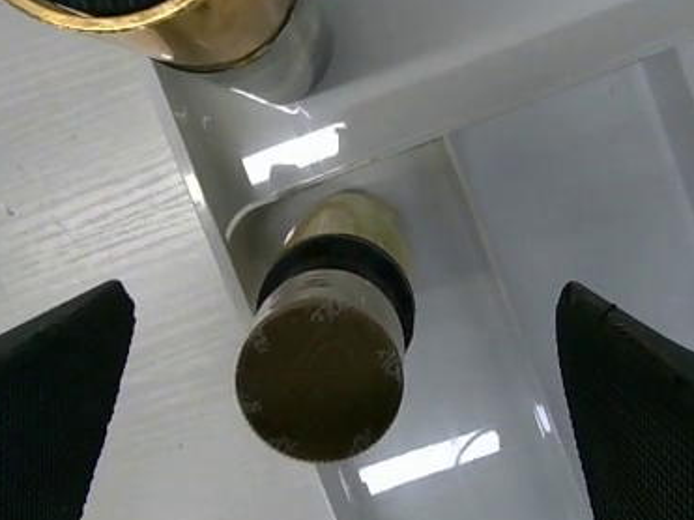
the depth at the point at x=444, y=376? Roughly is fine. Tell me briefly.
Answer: It's about 28 centimeters away.
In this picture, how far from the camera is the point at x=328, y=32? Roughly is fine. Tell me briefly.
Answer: About 25 centimeters.
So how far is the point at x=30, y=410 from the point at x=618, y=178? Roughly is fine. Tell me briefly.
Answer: 22 centimeters
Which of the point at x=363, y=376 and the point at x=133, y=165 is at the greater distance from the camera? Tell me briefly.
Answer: The point at x=133, y=165 is the farther one.
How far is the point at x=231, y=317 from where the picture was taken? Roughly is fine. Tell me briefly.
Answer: Close to 28 centimeters.
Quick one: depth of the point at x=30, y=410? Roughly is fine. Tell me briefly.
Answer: It's about 11 centimeters away.
